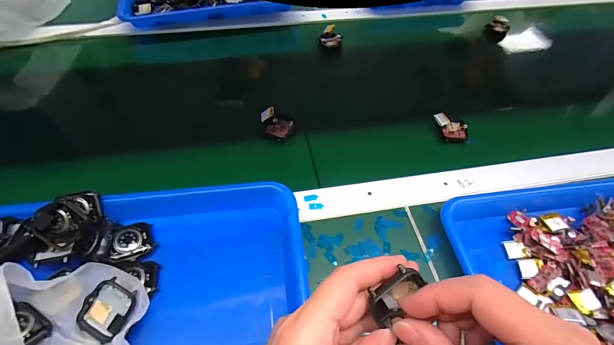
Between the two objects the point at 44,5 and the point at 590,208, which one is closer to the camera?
the point at 590,208

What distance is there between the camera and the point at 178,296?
0.319m

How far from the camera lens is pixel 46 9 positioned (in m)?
0.584

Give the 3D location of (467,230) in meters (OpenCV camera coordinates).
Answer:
(0.179, 0.065, 0.359)

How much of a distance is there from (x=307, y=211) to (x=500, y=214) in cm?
22.0

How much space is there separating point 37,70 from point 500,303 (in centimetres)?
80.2

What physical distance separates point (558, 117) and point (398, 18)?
0.860 m

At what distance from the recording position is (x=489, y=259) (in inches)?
13.44

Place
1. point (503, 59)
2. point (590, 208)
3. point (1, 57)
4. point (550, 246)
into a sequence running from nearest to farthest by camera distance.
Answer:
1. point (550, 246)
2. point (590, 208)
3. point (1, 57)
4. point (503, 59)

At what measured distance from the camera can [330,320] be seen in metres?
0.166

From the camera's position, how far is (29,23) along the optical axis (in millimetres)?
571

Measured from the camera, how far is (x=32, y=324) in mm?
265

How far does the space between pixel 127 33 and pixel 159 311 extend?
1.650 feet

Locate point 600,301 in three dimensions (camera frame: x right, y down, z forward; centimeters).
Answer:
(26.7, 11.7, 29.3)

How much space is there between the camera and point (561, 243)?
1.112 feet

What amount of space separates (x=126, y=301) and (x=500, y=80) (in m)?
1.434

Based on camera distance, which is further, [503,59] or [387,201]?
[503,59]

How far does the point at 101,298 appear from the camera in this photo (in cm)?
28.2

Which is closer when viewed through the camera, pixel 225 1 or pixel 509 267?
pixel 509 267

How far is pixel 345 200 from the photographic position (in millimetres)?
379

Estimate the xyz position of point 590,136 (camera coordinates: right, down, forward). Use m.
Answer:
(0.972, -0.122, 1.107)

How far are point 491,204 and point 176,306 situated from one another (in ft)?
1.166

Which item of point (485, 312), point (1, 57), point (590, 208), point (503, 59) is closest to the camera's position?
point (485, 312)
